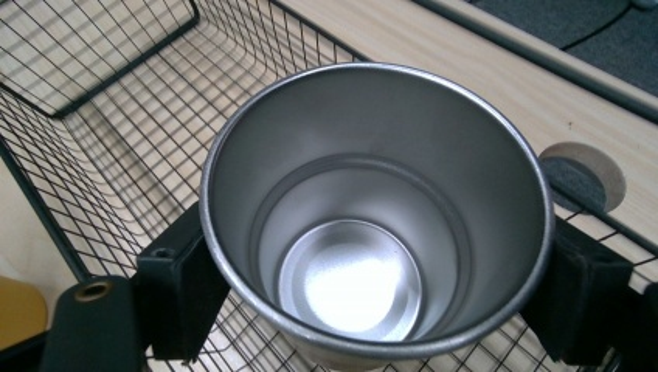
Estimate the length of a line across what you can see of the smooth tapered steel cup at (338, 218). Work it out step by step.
True span ≈ 7.1 cm
Opposite edges: (207, 242), (543, 181)
Span in pixels = √((543 - 207)² + (242 - 181)²) = 341 px
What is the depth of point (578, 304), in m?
0.06
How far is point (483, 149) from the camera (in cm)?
8.7
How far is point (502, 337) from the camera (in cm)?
17.1
